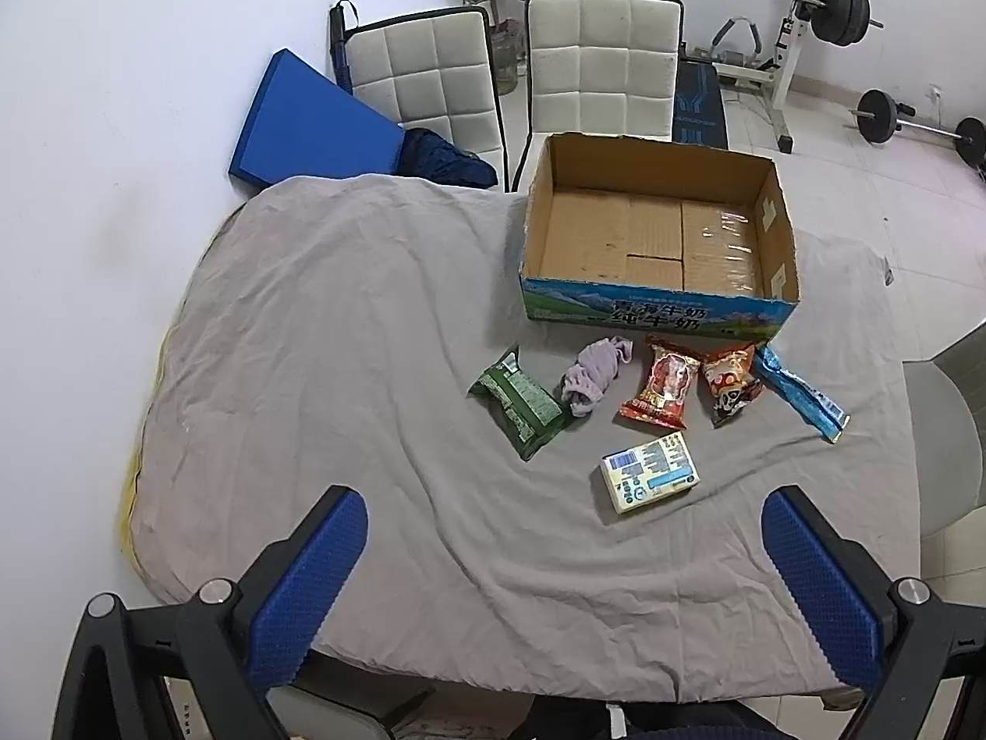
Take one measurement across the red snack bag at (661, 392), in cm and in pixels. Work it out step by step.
Physical size ≈ 8.8 cm
Edges: (650, 422), (680, 346)
Size in the image = √((680 − 650)² + (422 − 346)²) = 82 px
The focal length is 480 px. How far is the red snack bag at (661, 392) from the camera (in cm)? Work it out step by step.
Distance = focal length × physical size / size in the image = 480 × 8.8 / 82 = 51.5 cm
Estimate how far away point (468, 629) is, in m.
0.39
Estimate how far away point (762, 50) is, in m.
1.56
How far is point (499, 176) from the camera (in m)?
1.02
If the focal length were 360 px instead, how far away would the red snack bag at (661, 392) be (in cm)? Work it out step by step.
Distance = focal length × physical size / size in the image = 360 × 8.8 / 82 = 38.6 cm
